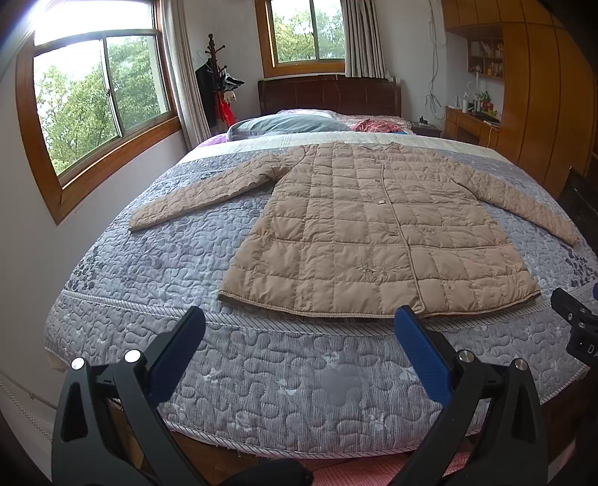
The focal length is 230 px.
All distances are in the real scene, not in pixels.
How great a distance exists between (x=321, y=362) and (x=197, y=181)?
0.611 metres

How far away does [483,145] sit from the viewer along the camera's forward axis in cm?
176.2

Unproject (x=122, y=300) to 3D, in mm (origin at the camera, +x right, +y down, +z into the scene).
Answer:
(-332, 104, 324)

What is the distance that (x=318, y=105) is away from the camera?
256.7cm

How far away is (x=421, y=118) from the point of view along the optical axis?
2461 mm

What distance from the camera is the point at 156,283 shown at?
356 mm

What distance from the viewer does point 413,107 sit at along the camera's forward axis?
8.088ft

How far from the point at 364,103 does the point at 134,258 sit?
3023mm

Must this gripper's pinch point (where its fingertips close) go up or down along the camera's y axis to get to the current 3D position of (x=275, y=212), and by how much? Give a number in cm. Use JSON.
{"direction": "up", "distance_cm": 9.7}

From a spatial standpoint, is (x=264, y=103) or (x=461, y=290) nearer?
(x=461, y=290)

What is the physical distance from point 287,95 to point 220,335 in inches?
120.02

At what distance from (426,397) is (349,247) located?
24.6 cm

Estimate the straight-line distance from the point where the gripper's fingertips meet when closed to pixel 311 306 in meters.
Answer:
0.160

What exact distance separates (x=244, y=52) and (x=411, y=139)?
9.237 feet

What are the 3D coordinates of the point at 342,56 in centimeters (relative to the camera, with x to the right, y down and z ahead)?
(56.6, -248.0, 221.2)

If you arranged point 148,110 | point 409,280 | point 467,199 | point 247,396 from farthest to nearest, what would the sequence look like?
point 148,110, point 467,199, point 409,280, point 247,396

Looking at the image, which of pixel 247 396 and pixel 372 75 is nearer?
pixel 247 396

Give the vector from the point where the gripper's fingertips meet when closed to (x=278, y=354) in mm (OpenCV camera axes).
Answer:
(-26, 100, 128)

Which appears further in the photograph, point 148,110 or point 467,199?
point 148,110

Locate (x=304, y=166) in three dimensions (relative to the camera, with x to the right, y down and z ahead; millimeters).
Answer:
(11, -204, 566)

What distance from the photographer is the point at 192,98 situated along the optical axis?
1.686 metres

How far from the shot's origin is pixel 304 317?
0.291 metres

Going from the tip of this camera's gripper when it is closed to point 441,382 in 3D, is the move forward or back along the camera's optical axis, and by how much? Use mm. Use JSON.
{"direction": "back", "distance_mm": 69}

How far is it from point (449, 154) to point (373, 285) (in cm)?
73.7

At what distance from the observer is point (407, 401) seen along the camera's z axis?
7.57 inches

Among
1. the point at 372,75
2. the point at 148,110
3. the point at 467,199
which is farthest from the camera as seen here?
the point at 372,75

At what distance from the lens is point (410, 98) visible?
2399mm
